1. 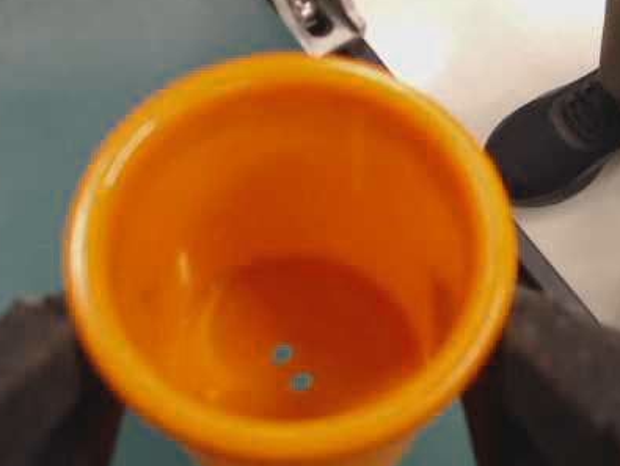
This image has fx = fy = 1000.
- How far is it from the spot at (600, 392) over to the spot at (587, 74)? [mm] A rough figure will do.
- 1187mm
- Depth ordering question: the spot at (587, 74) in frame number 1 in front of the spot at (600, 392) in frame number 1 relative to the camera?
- No
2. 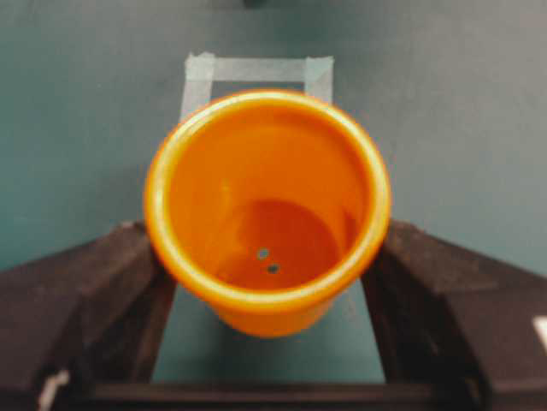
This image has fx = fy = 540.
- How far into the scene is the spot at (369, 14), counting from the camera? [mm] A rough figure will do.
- 248mm
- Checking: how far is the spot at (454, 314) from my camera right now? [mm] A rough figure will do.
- 91mm
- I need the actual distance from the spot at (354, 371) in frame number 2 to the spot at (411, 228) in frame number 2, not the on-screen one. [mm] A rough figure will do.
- 62mm
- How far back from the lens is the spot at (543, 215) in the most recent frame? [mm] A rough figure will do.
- 198mm
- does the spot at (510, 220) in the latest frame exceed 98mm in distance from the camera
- Yes
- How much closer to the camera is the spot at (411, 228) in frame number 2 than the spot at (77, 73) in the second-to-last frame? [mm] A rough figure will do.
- 108mm
